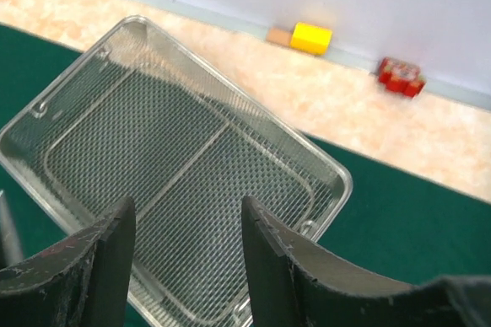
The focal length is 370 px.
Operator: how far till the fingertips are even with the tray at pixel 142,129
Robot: 262 mm
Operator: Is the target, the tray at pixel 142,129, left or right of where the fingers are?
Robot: Left
